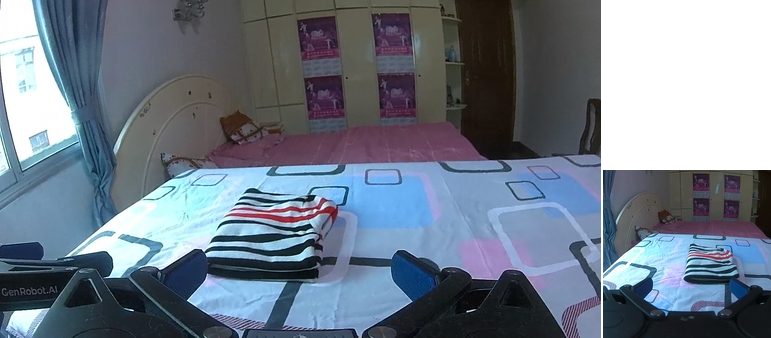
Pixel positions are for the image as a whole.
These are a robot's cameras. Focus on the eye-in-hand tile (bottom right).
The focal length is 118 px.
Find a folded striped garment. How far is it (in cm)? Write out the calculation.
Location: (711, 266)
Endpoints: (686, 262), (738, 270)
Apparent size = sqrt((738 - 686)^2 + (270 - 262)^2) = 53 px
True size ≈ 22.0 cm
Depth = focal length * true size / apparent size = 118 * 22.0 / 53 = 49.0 cm
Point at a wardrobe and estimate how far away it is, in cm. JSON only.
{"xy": [716, 183], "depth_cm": 237.4}
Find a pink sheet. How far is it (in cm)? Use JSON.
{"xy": [710, 228], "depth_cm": 186.4}
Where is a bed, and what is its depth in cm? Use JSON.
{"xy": [634, 270], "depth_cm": 50.4}
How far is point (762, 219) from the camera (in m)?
3.01
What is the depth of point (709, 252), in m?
0.58
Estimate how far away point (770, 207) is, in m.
2.81
